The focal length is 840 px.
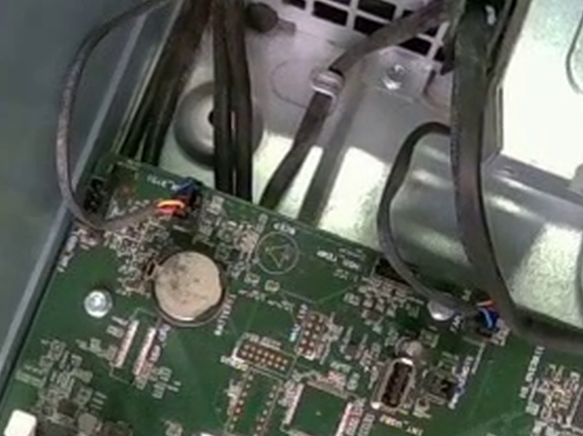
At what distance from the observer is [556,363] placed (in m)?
0.243

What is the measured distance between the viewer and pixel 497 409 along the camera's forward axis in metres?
0.240

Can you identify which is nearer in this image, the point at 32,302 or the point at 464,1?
the point at 464,1

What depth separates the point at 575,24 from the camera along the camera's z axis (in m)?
0.175

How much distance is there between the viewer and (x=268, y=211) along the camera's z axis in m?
0.250

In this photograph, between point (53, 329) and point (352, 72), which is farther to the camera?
point (352, 72)

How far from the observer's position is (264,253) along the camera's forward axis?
0.248 m

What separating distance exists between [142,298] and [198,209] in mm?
31

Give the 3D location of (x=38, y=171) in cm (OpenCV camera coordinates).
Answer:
(-6.6, -1.2, 21.8)

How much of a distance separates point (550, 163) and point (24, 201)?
0.419 feet

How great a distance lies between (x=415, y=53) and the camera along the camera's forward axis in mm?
266

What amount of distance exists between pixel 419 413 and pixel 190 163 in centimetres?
10.6

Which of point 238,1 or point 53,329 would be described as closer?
point 53,329

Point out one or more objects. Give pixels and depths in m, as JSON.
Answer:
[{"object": "board", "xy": [308, 333], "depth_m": 0.243}]

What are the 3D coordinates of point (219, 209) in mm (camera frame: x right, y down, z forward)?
(-21, -2, 250)

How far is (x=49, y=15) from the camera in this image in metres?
0.193

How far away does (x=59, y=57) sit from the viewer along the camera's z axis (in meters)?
0.207

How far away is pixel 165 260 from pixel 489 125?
10.4 centimetres
